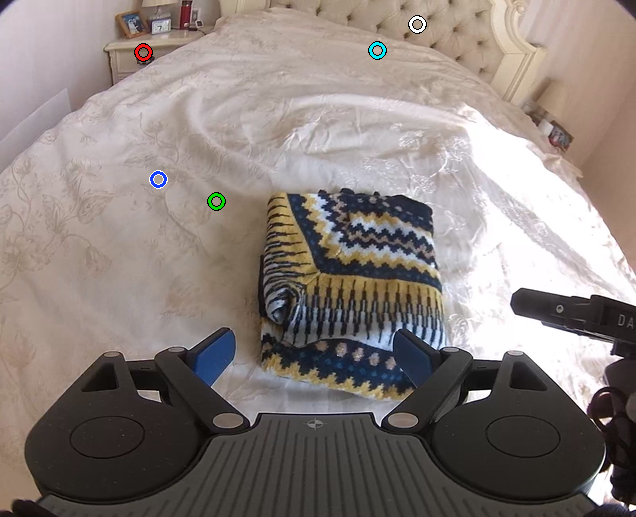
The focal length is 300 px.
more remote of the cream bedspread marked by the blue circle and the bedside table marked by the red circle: the bedside table
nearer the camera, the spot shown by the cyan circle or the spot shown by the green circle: the spot shown by the green circle
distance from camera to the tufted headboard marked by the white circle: 40.6 inches
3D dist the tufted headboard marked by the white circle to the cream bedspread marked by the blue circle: 58.2 inches
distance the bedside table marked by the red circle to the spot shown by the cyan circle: 41.6 inches
